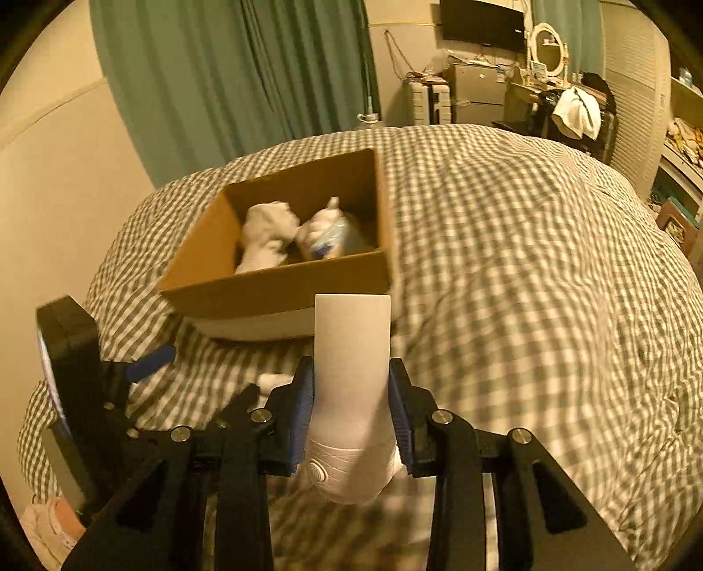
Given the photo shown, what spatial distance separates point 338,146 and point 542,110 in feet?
4.39

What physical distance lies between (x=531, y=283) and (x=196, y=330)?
14.89 inches

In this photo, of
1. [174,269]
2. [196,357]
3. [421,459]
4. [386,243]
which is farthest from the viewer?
[196,357]

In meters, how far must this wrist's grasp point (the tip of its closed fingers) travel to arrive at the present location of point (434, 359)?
0.10

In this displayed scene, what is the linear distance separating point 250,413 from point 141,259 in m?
0.46

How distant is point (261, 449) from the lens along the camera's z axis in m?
0.06

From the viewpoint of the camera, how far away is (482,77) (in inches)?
52.43

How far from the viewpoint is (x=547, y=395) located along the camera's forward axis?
0.408ft

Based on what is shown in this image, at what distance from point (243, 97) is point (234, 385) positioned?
6.578ft

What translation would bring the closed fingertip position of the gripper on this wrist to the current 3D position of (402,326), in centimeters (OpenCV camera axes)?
(4.8, -0.2, 13.3)

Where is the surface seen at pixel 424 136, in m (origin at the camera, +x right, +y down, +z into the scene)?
(0.151, -0.328, 0.488)

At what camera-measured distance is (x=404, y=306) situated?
27.4 centimetres

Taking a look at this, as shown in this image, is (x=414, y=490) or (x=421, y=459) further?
(x=414, y=490)

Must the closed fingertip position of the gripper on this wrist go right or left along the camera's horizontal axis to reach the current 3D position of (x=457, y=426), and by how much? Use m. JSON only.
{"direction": "right", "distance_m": 0.030}

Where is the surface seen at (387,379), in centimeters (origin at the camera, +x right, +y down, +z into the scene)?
(1.4, 3.6, 10.6)

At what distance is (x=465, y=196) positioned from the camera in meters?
0.33

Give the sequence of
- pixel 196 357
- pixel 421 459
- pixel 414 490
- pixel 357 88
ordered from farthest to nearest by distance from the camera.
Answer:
pixel 357 88
pixel 196 357
pixel 414 490
pixel 421 459

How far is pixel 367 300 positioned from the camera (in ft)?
0.34

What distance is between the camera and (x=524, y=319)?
171mm

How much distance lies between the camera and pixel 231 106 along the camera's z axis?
51.83 inches

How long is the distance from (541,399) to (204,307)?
0.27m

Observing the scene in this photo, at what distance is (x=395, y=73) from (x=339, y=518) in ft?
8.33

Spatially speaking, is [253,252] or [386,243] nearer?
[386,243]

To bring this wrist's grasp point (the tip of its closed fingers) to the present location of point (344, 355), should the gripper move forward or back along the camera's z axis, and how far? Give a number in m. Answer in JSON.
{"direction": "back", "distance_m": 0.027}

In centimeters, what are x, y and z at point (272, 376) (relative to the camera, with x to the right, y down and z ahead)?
(-7.5, 7.9, 23.6)

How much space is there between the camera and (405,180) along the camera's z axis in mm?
408
